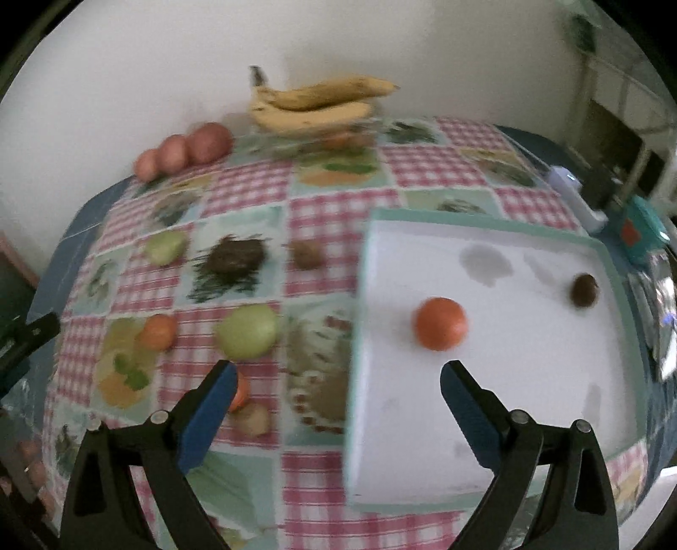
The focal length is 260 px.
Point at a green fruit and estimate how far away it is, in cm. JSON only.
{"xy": [248, 332], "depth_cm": 17.7}
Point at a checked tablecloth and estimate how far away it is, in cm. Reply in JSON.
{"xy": [330, 212], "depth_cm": 26.8}
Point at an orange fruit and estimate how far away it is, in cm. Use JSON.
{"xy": [440, 324], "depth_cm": 16.2}
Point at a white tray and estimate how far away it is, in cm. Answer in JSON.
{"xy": [416, 423], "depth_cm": 15.9}
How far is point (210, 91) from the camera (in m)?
0.342
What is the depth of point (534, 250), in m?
0.221
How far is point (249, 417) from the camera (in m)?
0.154
